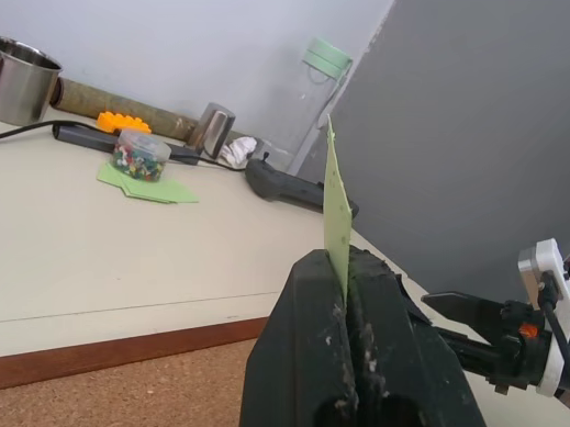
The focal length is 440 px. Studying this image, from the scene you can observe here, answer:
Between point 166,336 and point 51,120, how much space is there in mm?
371

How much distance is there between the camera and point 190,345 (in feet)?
0.938

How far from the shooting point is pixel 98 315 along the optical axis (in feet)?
0.967

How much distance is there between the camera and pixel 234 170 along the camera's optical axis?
77.5 centimetres

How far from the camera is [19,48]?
0.537m

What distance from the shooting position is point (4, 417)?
0.191m

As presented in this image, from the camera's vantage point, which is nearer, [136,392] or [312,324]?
[312,324]

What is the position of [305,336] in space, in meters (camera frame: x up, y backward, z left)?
(-0.018, -0.064, -0.003)

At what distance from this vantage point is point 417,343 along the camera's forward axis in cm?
6.4

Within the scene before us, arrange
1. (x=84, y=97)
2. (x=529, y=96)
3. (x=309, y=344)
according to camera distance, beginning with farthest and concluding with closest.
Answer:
(x=529, y=96), (x=84, y=97), (x=309, y=344)

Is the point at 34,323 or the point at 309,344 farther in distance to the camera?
the point at 34,323

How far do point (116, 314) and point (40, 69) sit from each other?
345 millimetres

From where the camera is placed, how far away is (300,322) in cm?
6.7

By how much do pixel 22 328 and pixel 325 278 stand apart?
24.5 centimetres

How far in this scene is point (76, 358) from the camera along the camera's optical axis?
23.4cm

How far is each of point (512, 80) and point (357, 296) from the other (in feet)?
3.057

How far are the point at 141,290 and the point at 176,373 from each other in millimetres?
102

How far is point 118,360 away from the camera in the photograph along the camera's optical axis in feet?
0.806

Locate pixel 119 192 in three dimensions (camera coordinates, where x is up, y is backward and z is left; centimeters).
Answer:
(2.2, -47.7, 17.8)

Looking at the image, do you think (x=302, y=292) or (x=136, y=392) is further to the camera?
(x=136, y=392)

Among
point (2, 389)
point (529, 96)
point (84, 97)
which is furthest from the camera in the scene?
point (529, 96)

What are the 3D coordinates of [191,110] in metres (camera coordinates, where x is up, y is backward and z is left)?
(0.187, -0.802, 0.168)

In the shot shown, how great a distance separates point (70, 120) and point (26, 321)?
0.412 meters
